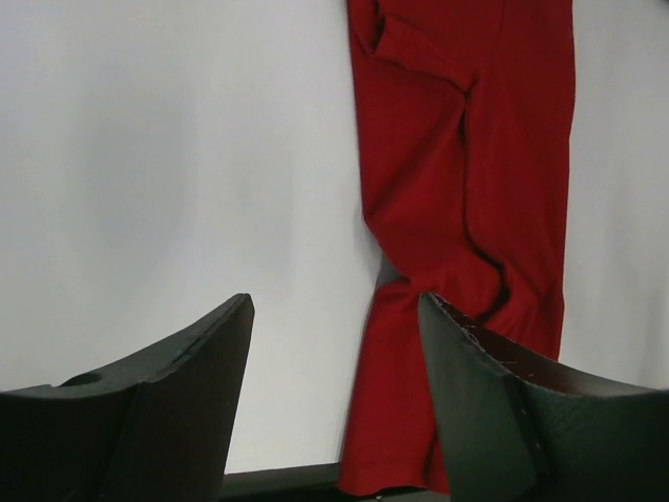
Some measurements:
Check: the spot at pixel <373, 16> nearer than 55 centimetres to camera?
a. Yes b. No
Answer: a
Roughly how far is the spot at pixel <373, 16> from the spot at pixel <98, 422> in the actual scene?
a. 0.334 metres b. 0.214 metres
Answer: a
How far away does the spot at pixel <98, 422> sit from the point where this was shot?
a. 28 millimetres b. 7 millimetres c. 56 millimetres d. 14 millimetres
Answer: c
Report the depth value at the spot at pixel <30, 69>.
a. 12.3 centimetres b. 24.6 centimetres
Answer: b
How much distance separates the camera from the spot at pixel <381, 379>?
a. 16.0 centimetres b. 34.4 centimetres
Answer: b
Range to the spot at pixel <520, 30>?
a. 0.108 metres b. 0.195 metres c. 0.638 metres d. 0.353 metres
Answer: d
